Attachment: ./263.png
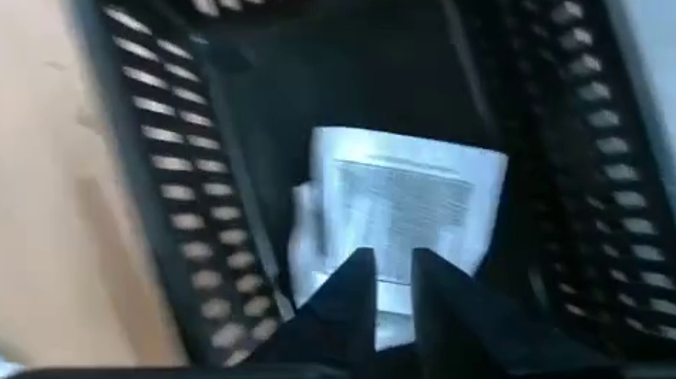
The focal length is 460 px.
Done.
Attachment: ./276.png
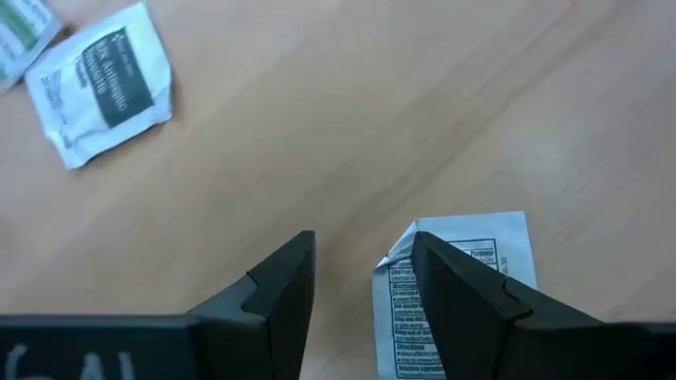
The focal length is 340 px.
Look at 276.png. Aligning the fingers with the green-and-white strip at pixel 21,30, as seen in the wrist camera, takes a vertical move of 3 in up.
